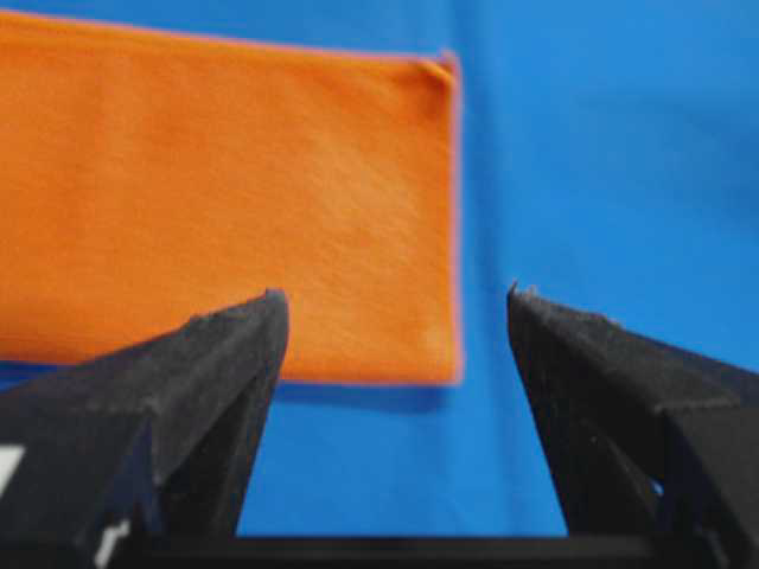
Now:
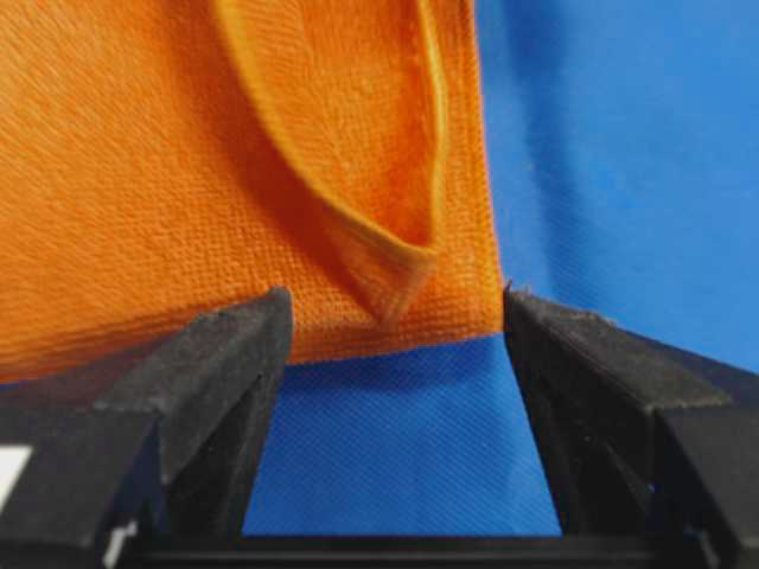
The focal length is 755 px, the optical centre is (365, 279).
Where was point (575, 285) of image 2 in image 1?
[498, 350]
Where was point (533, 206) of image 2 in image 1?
[476, 299]
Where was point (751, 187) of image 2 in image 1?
[611, 301]
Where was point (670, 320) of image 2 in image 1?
hidden
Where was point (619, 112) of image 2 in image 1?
[536, 245]
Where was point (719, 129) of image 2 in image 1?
[596, 262]
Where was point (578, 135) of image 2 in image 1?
[508, 257]
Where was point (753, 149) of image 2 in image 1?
[616, 277]
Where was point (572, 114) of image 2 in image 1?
[506, 243]
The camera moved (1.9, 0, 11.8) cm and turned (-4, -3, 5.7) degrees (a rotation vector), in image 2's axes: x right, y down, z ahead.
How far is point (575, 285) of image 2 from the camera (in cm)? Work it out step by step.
Match in image 1: (498, 350)
Lens distortion: small
Corrected for the turn = (498, 350) rotated by (4, 3, -5.7) degrees = (542, 282)
Parallax in x = 542 - 575 = -33 px
Pixels from centre = 542 - 365 = 177 px
Depth = (focal length * move right - pixels from centre * move ahead) / parallax = (755 * 1.9 - 177 * 11.8) / (-33) = (1434.5 - 2088.6) / (-33) = -654.1 / (-33) = 19.8 cm
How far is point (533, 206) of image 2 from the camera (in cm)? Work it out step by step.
Match in image 1: (476, 299)
Lens distortion: small
Corrected for the turn = (476, 299) rotated by (4, 3, -5.7) degrees = (516, 233)
Parallax in y = 233 - 206 = 27 px
Pixels from centre = 233 - 279 = -46 px
Depth = (focal length * move down - pixels from centre * move ahead) / parallax = (755 * 0 - (-46) * 11.8) / 27 = (0 - (-542.8)) / 27 = 542.8 / 27 = 20.1 cm
